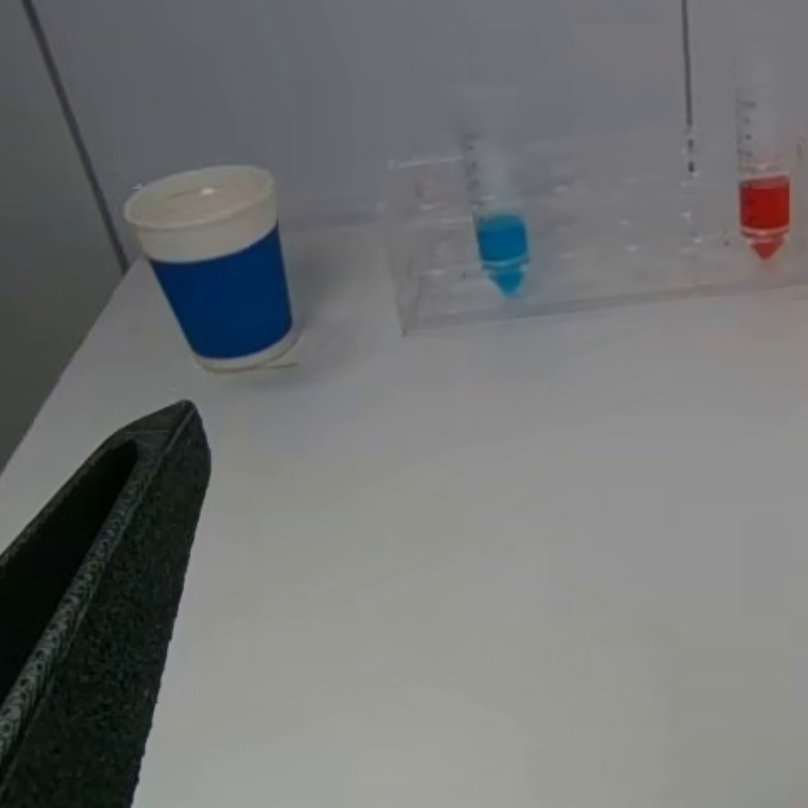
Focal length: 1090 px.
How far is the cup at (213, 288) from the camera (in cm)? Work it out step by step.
True size ~ 10.9 cm
Endpoints: (194, 171), (226, 369)
Size in pixels = sqrt((226 - 194)**2 + (369 - 171)**2) = 201 px
Distance from the camera = focal length * true size / size in pixels = 1090 * 10.9 / 201 = 59.1 cm
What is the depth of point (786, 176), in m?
0.58
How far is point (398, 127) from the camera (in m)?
0.73
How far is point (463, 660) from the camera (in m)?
0.41
